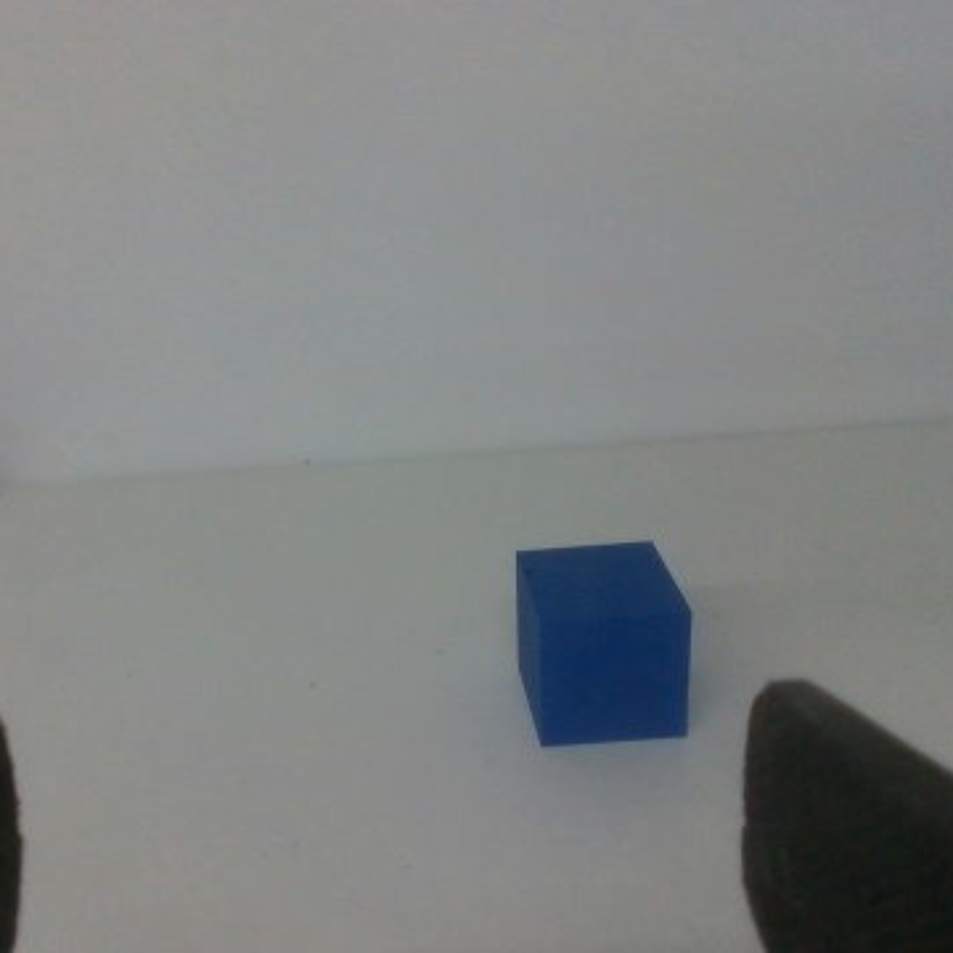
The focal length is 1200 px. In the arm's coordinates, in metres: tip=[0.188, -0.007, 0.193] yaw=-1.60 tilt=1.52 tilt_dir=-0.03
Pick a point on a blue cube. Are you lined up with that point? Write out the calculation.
Blue cube: at (602, 644)
Spot straight below the gripper: below the picture
Offset right in the picture ≈ 0.073 m
Offset up in the picture ≈ 0.251 m
Picture right, in the arm's axes = (cos(yaw), sin(yaw)) = (cos(-1.60), sin(-1.60)) = (-0.029, -1.000)
Picture up, in the arm's axes = (-sin(yaw), cos(yaw)) = (1.000, -0.029)
Move = offset right * picture right + offset up * picture up = 0.073 * (-0.029, -1.000) + 0.251 * (1.000, -0.029) = (0.249, -0.080) m
New position = tip + move = (0.188, -0.007) + (0.249, -0.080) = (0.437, -0.087) m
Length of the move = sqrt(0.249^2 + (-0.080)^2) = 0.262 m
Lined up (within 0.02 m)? 0.262 >= 0.02, so no
